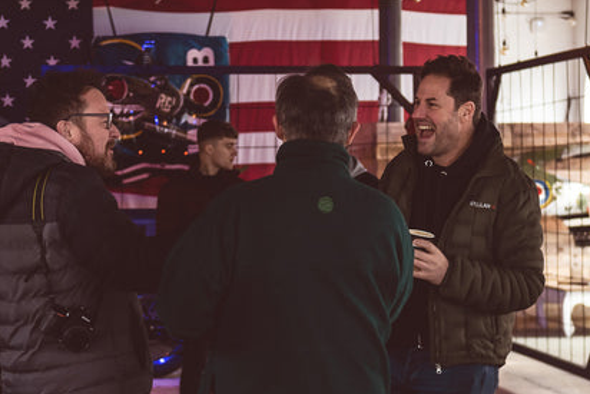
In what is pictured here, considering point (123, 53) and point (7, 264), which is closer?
point (7, 264)

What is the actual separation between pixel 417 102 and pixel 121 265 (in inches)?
50.5

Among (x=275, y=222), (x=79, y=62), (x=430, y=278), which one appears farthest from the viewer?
(x=79, y=62)

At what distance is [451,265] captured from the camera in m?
3.74

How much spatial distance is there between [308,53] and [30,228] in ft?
45.5

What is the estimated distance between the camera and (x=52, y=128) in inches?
132

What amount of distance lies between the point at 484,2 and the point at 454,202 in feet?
32.8

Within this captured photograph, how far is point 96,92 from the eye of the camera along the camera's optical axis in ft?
11.2

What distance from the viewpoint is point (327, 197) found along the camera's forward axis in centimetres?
289

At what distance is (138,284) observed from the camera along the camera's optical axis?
315 cm

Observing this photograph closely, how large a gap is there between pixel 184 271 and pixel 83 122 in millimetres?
673

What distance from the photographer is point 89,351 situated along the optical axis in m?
3.23

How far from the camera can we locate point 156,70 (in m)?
9.19

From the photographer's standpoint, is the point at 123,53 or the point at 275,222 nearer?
the point at 275,222

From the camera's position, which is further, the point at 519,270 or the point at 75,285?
the point at 519,270

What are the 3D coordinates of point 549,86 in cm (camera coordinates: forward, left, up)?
(2349, -451, 196)

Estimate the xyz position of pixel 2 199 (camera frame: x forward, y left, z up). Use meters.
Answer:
(3.20, 0.72, -0.01)

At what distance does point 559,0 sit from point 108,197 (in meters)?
20.8

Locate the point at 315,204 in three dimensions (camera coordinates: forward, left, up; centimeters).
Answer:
(288, -4, -2)

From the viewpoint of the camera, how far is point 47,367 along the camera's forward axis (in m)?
3.21

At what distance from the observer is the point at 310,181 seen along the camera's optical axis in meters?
2.90

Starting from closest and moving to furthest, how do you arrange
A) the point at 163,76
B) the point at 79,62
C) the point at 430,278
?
the point at 430,278
the point at 163,76
the point at 79,62

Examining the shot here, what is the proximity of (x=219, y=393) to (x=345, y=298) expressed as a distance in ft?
1.21
